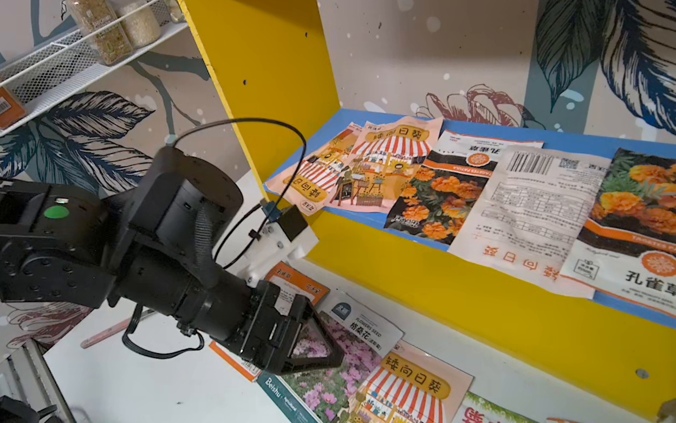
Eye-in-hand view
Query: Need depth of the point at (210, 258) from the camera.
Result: about 276 mm
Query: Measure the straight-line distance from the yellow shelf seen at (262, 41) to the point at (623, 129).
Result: about 516 mm
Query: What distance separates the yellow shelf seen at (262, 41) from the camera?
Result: about 484 mm
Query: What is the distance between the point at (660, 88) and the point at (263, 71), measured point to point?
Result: about 511 mm
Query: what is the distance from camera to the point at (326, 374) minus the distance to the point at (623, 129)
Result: about -138 mm
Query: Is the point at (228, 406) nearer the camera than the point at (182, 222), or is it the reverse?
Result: the point at (182, 222)
